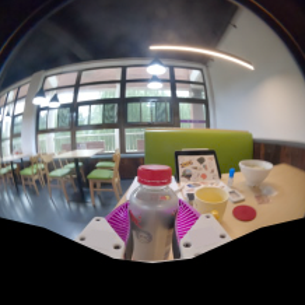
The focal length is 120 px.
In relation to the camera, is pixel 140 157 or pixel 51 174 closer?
pixel 51 174

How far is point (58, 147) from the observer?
8.631ft

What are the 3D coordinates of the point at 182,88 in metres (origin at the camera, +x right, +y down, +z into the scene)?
(0.810, -1.718, 2.914)

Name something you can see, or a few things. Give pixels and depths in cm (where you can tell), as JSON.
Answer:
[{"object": "light wooden table", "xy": [80, 157], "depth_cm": 164.0}, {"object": "clear plastic bottle", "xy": [151, 217]}, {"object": "small red lid", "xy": [245, 213], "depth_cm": 24.6}, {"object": "yellow cup", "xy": [210, 200]}, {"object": "white cup", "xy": [255, 173], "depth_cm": 36.5}, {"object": "printed card", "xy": [197, 167], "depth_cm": 61.7}]

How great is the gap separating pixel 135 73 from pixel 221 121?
2528mm

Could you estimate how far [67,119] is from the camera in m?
2.570

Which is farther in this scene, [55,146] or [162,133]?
[55,146]

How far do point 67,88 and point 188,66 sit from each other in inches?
136.68

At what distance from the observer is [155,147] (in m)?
1.218

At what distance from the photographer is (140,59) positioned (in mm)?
2537

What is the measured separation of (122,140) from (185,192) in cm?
277.1

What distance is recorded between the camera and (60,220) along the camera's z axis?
3.524ft

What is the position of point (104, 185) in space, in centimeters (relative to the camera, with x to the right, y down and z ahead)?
(-104.2, 71.0, 243.3)

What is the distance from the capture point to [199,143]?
117.3 centimetres

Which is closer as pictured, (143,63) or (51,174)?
(51,174)

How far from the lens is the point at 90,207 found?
1.550 m

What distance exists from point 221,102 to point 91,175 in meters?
2.973

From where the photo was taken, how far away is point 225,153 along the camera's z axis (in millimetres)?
1145
